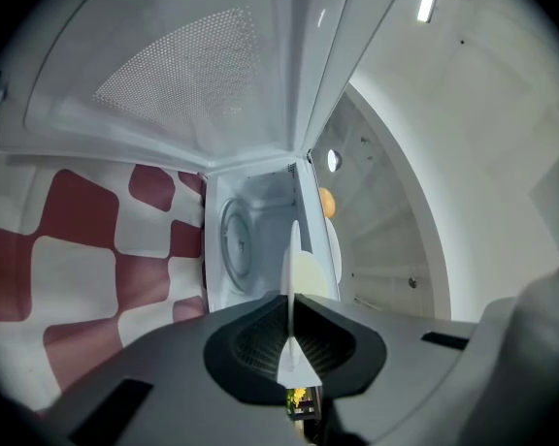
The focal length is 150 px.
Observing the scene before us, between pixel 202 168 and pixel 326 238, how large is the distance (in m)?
0.273

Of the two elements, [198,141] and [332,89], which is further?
[198,141]

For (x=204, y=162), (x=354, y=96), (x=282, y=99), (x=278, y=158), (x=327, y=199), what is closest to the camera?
(x=282, y=99)

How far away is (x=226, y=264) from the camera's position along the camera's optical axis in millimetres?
287

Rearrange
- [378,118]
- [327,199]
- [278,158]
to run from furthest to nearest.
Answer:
[378,118], [327,199], [278,158]

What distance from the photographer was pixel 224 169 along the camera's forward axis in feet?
0.996

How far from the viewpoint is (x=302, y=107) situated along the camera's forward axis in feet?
0.385

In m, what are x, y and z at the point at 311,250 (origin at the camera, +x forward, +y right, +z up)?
(0.255, 0.056, -0.049)

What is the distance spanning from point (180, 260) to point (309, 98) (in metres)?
0.290

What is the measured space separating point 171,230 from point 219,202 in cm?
12.0

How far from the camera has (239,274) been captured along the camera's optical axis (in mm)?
338

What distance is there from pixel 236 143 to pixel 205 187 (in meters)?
0.171

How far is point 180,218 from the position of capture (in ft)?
0.800

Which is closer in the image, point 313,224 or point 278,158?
point 313,224

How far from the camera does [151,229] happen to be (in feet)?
0.578

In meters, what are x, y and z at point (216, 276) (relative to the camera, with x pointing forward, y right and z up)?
(0.257, -0.118, -0.101)

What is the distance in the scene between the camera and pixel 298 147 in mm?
242

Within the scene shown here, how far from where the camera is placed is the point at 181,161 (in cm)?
20.5

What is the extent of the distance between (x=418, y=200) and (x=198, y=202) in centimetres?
160.2

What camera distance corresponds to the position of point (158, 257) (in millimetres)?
181

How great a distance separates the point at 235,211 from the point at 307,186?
0.197 metres

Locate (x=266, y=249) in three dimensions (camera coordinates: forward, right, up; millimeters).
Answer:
(527, -48, -97)

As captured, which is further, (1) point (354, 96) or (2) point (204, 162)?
(1) point (354, 96)
